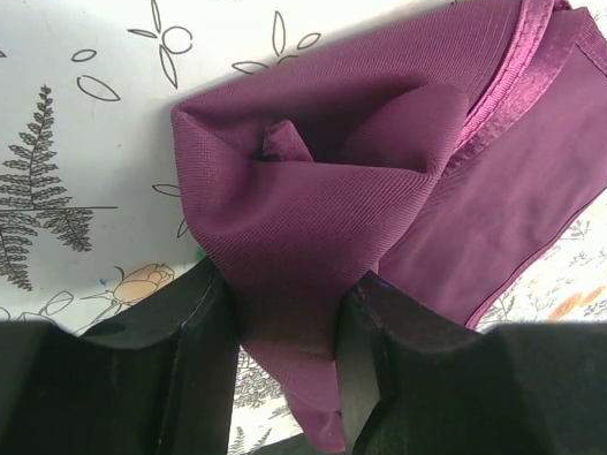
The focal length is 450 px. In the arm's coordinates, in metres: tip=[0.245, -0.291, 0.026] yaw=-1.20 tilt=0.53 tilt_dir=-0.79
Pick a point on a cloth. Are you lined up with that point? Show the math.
Cloth: at (430, 149)
Going straight down, the gripper lands at: (273, 229)
Error right in the image ~ 0.031 m
Error up in the image ~ 0.043 m
Image right, in the arm's axes = (cos(yaw), sin(yaw)) = (cos(-1.20), sin(-1.20)) = (0.362, -0.932)
Image up, in the arm's axes = (-sin(yaw), cos(yaw)) = (0.932, 0.362)
Move = error right * image right + error up * image up = 0.031 * (0.362, -0.932) + 0.043 * (0.932, 0.362) = (0.051, -0.013) m
New position = tip + move = (0.245, -0.291) + (0.051, -0.013) = (0.296, -0.304) m
Length of the move = sqrt(0.051**2 + (-0.013)**2) = 0.053 m
Lined up (within 0.02 m)? 0.053 >= 0.02, so no
